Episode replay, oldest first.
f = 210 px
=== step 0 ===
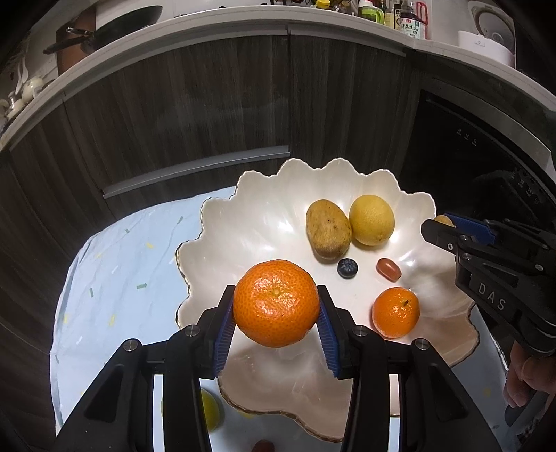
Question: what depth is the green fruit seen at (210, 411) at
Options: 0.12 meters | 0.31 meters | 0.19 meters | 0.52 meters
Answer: 0.12 meters

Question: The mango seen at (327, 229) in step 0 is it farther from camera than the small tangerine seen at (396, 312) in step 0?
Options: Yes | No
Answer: Yes

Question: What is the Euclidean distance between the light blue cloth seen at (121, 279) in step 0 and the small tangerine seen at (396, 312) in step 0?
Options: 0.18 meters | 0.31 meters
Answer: 0.31 meters

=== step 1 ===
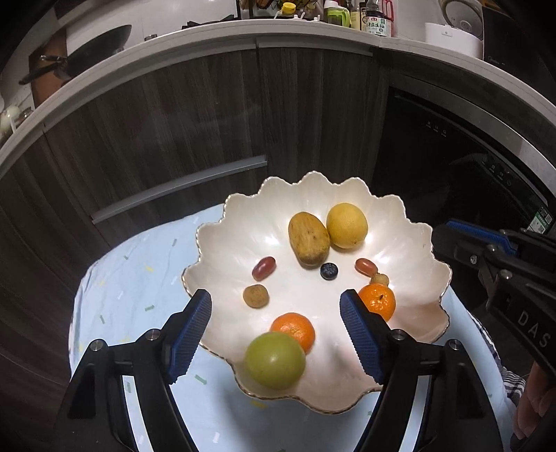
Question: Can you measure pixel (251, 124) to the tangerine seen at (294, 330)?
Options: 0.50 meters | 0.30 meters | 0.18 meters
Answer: 0.50 meters

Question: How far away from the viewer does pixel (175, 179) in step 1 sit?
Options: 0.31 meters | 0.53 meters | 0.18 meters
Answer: 0.53 meters

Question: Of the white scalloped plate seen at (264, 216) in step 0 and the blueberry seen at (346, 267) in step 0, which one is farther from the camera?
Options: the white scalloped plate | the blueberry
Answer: the white scalloped plate

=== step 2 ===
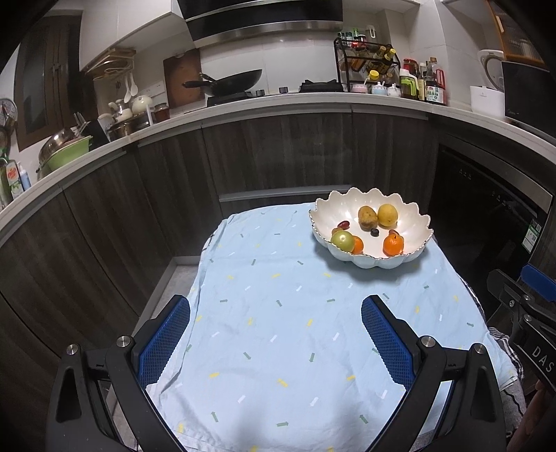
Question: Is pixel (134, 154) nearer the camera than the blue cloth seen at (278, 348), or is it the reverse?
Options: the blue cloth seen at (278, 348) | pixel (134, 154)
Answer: the blue cloth seen at (278, 348)

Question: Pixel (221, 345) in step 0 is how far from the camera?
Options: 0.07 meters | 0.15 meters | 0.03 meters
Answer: 0.07 meters

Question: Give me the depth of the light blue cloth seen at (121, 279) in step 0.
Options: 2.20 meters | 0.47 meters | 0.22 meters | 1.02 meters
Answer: 0.22 meters

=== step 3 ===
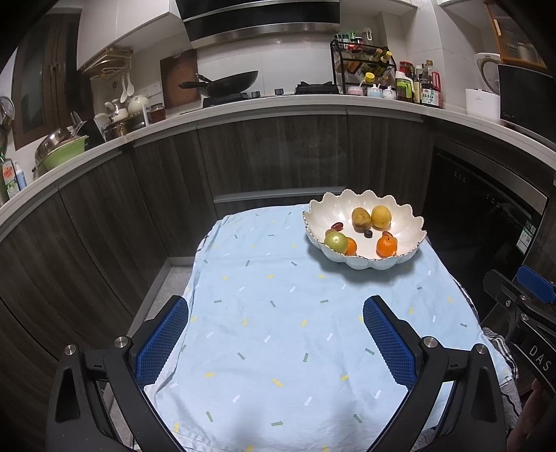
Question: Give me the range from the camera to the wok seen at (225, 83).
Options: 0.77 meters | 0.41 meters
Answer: 0.77 meters

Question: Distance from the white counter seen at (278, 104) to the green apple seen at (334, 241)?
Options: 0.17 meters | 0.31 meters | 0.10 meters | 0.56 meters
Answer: 0.56 meters

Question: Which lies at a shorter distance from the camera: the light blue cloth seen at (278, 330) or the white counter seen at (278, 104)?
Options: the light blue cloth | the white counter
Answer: the light blue cloth

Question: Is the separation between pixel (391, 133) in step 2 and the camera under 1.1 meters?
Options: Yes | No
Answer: Yes

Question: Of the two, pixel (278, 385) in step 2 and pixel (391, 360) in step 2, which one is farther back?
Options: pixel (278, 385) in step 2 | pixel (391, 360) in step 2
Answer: pixel (278, 385) in step 2

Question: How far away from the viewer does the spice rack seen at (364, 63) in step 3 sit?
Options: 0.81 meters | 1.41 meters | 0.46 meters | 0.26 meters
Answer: 0.81 meters

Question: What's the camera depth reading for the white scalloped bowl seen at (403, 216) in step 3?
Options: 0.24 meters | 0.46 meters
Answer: 0.46 meters

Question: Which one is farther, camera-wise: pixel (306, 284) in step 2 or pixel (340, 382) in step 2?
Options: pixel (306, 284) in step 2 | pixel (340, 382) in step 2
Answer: pixel (306, 284) in step 2

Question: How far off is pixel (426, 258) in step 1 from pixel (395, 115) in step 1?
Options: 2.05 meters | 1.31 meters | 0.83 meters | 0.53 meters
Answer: 0.53 meters

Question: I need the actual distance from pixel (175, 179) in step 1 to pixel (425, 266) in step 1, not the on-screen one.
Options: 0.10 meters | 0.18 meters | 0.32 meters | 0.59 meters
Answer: 0.59 meters

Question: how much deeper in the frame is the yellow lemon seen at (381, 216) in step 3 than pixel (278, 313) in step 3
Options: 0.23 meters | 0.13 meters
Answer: 0.13 meters

